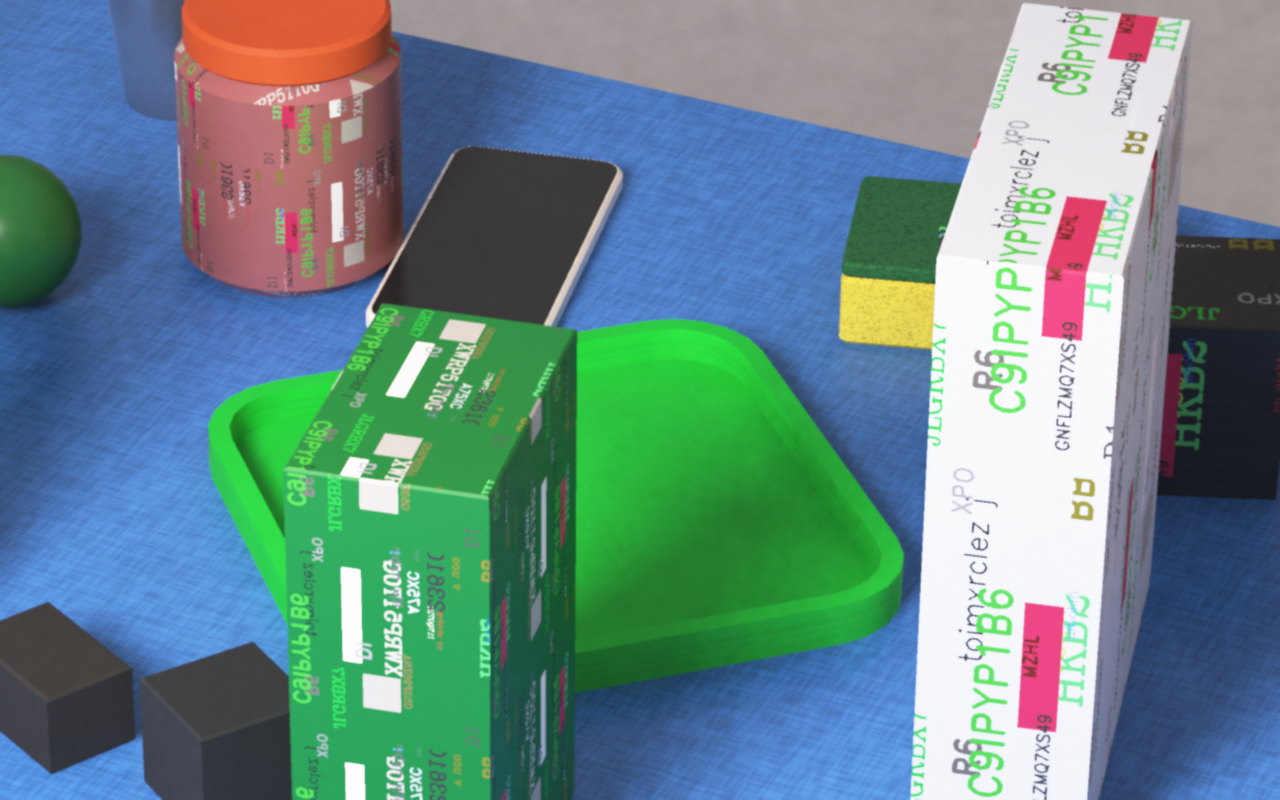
(1) Compute the norm of the vector from the box at (436, 566) to the spot at (219, 331). I need it in m.
Solution: 0.42
(2) From this vantage point, how far off is the box at (436, 566)? I need it in m.
Solution: 1.44
(3) What is the direct line distance between the phone at (502, 236) and the spot at (20, 409)? I need it in m.
Solution: 0.21
(4) 4 m — is the spot at (919, 653) closer than that to the camera?
Solution: Yes
(5) The block at (218, 728) or the phone at (502, 236): which one is farther away from the camera?
Solution: phone
(6) Quick one: depth of the spot at (1059, 465)? I need it in m.
Solution: 1.49
(7) What's the as-the-crow-flies distance from the spot at (1059, 465) to the block at (218, 728)? I need it in m.
Solution: 0.28
